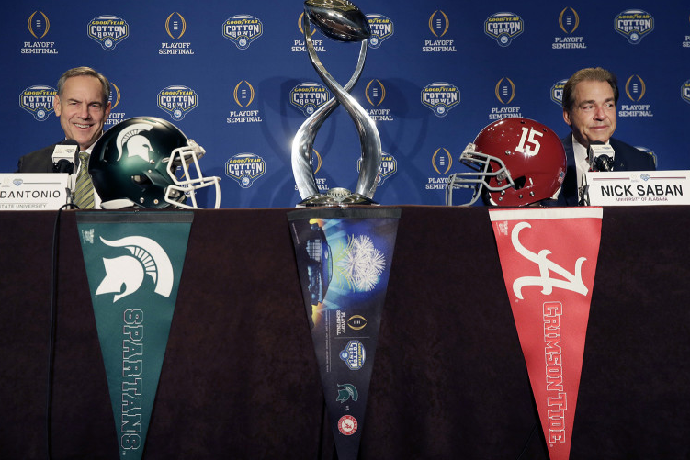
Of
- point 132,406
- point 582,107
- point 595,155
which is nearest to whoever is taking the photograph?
point 132,406

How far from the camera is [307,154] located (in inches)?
83.4

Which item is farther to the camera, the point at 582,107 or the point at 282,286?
the point at 582,107

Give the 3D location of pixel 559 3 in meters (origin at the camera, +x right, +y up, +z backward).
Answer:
(1.26, 1.34, -2.99)

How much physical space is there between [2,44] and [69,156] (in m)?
1.72

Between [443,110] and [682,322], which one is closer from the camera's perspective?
[682,322]

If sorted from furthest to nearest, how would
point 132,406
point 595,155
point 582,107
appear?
point 582,107 → point 595,155 → point 132,406

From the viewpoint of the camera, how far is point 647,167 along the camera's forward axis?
271cm

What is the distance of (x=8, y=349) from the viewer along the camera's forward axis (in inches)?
53.3

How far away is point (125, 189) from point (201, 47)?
1.61 meters

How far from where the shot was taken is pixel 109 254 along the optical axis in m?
1.38

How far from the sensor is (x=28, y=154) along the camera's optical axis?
2729 mm

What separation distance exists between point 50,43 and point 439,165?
2339mm

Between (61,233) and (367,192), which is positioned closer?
(61,233)

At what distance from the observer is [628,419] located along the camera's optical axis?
1349 millimetres

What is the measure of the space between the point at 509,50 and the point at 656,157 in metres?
1.06

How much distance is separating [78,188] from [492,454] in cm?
189

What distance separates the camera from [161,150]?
5.54 feet

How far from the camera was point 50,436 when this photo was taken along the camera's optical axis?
133 cm

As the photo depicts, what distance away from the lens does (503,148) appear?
1780mm

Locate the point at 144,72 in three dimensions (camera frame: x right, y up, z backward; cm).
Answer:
(-115, 91, -297)

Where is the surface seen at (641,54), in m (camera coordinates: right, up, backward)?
(1.74, 1.03, -2.97)

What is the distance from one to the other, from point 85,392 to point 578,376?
1295mm
